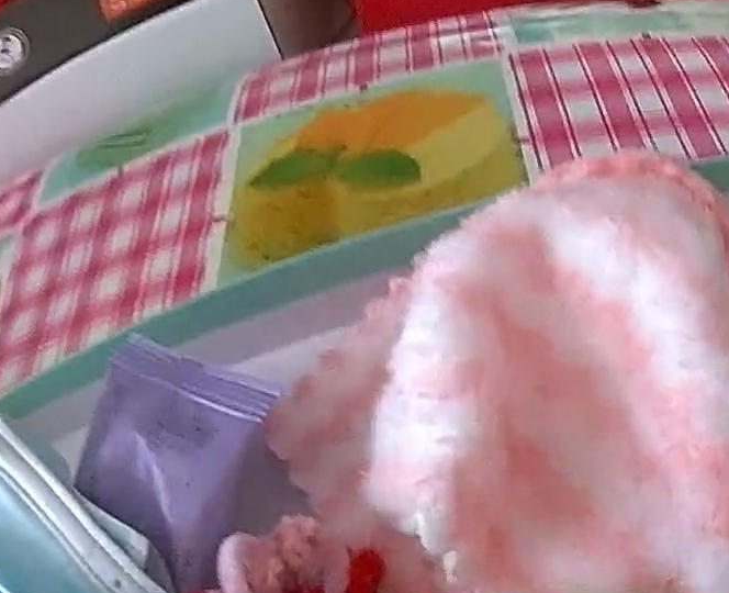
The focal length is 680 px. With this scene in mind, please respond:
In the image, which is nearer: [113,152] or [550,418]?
[550,418]

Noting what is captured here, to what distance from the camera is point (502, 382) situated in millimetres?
121

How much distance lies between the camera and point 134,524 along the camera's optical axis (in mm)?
158

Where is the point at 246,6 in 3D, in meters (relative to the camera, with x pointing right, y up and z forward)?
(-0.076, 0.171, 0.365)

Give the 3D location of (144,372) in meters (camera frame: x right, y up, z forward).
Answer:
(-0.062, -0.017, 0.183)

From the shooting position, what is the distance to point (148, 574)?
5.77 inches

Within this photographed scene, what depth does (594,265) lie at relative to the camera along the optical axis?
0.417 feet

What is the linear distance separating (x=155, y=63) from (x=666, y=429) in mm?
374

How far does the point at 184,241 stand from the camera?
269 millimetres

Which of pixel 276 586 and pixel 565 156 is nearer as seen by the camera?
pixel 276 586

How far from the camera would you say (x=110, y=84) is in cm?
39.0

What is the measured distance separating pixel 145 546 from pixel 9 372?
0.158m

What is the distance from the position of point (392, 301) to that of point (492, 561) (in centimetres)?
8.2

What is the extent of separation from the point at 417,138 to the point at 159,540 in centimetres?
17.4

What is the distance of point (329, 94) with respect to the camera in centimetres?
30.0

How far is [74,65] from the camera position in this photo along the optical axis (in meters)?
0.380

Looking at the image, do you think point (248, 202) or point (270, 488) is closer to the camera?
point (270, 488)

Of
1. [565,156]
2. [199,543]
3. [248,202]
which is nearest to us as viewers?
[199,543]

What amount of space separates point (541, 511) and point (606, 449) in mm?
17

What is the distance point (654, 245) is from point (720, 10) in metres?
0.239

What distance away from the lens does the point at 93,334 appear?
257mm

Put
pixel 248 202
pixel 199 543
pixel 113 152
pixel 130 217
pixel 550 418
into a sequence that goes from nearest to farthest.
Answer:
pixel 550 418 < pixel 199 543 < pixel 248 202 < pixel 130 217 < pixel 113 152

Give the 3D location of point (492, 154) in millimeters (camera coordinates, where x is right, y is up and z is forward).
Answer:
(44, 54, 244)
